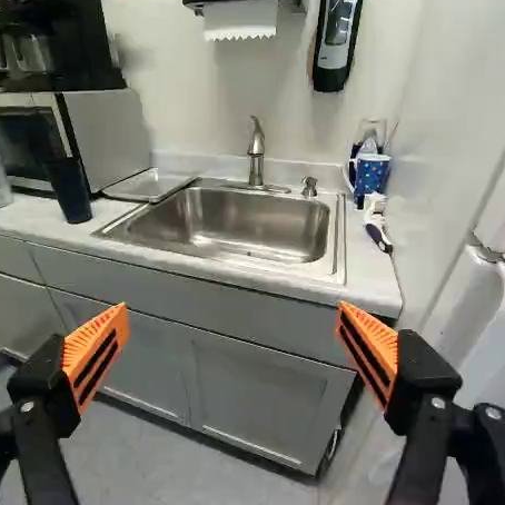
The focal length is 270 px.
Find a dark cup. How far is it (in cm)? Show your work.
Pixel: (66, 174)
Endpoints: (61, 159), (80, 223)
Apparent size = √((80 - 61)² + (223 - 159)²) = 67 px
True size ≈ 17.1 cm
Distance from the camera = focal length × true size / apparent size = 270 × 17.1 / 67 = 68.9 cm
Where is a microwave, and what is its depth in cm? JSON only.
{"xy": [98, 127], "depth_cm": 84.6}
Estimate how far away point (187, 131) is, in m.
1.07
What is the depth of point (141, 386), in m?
0.96
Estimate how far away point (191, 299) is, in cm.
62.5
